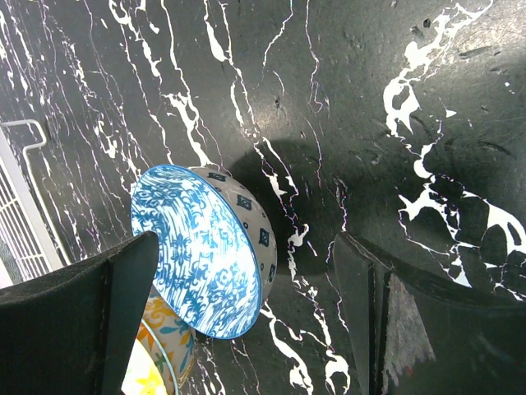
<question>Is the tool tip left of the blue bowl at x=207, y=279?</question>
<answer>no</answer>
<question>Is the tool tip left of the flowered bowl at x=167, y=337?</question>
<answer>no</answer>
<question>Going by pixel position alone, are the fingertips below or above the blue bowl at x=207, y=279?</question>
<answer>above</answer>
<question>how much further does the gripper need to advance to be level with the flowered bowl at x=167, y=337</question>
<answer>0.008 m</answer>
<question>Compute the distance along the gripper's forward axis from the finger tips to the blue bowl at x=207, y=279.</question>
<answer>0.031 m</answer>
